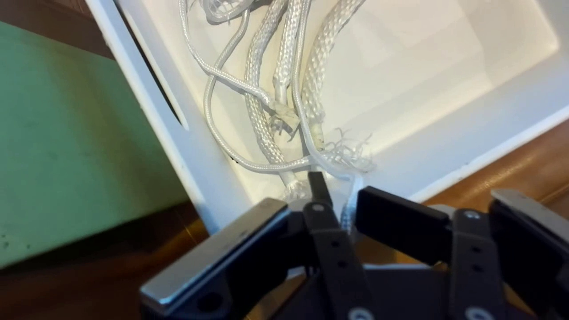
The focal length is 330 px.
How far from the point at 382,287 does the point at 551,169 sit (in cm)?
33.5

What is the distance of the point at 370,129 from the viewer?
28.3 centimetres

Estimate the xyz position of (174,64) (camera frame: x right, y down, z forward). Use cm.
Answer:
(-9.9, -8.7, 29.6)

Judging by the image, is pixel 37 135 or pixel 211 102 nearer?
pixel 37 135

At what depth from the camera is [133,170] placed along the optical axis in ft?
0.589

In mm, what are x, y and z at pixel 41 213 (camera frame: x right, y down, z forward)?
(-89, 19, 119)

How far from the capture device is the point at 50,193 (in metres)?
0.127

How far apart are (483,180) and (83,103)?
1.105ft

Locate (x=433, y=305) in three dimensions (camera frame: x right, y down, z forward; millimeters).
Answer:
(36, 35, 80)

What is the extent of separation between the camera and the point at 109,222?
146mm

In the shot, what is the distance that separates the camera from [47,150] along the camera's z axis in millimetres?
136

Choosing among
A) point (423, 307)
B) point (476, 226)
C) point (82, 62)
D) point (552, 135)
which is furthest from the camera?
point (552, 135)

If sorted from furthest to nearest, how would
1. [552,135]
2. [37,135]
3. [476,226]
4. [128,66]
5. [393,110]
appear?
[552,135]
[393,110]
[128,66]
[37,135]
[476,226]

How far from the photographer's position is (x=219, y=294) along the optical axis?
8.9 cm

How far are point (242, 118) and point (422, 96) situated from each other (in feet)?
0.527

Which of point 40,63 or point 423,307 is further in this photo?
point 40,63

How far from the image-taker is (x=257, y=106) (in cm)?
29.4

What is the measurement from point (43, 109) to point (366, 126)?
22.6 cm

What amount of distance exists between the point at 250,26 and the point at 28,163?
0.727 feet

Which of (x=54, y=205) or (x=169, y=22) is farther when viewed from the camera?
(x=169, y=22)

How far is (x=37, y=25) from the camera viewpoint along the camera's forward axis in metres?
0.172

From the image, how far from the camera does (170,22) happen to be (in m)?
0.297

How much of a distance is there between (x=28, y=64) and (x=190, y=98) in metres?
0.146
